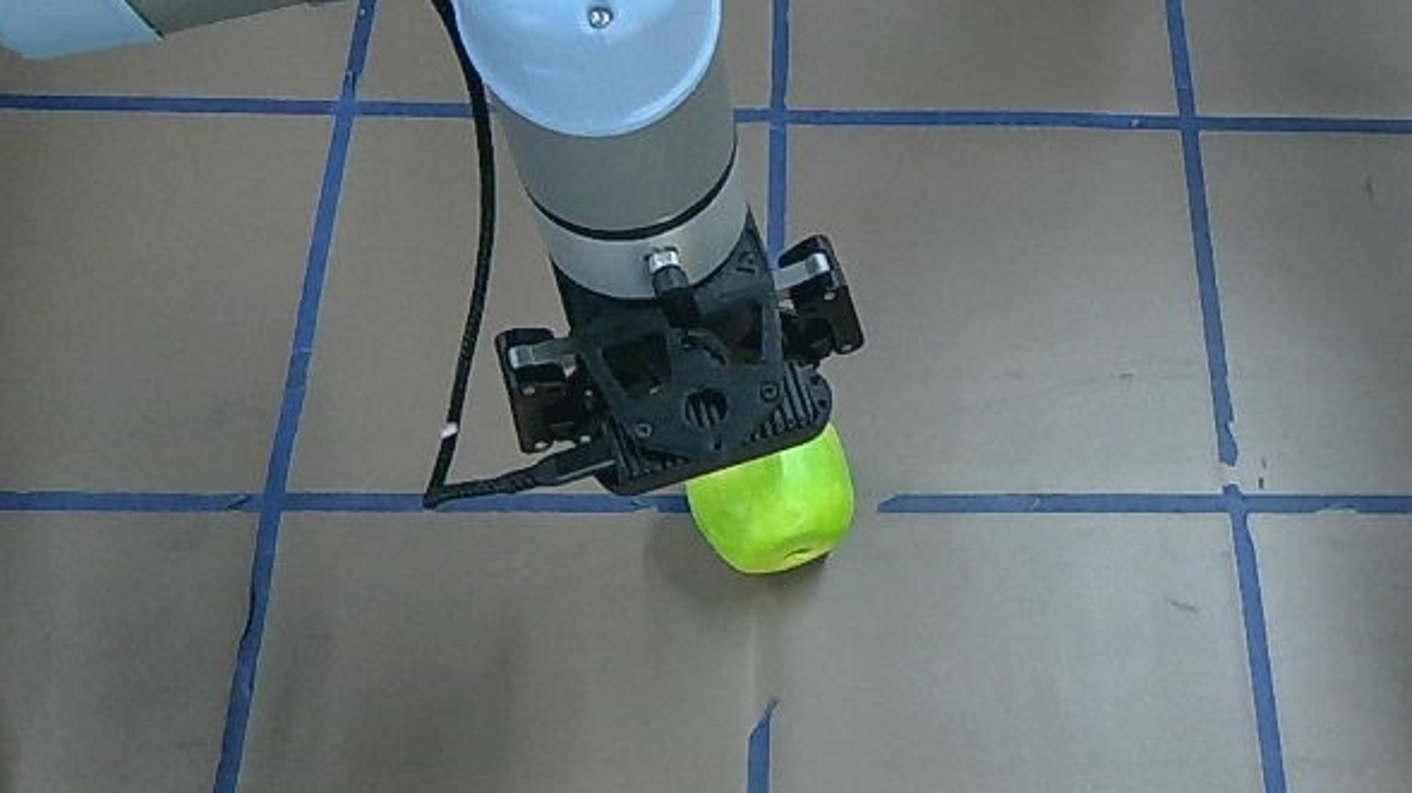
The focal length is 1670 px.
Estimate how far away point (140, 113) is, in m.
0.949
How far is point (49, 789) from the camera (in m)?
0.768
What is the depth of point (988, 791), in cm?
78.8
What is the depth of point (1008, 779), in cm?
79.1
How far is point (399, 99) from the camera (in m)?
0.966
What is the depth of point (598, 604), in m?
0.826
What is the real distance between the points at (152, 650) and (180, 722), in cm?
3.9
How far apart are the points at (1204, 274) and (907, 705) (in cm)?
29.4
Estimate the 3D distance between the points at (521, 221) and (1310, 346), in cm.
44.1
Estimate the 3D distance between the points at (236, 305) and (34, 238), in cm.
12.0
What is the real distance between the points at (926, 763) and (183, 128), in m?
0.545
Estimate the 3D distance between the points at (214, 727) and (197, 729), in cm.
0.9
